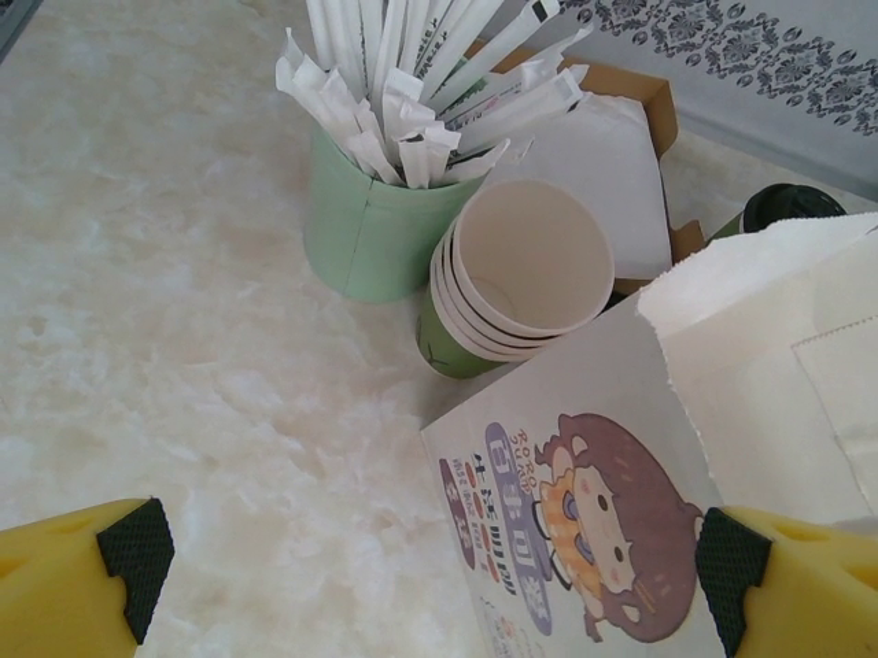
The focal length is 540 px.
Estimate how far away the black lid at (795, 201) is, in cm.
38.1
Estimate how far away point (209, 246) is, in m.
0.399
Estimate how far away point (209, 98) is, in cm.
43.8
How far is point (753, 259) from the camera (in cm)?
17.6
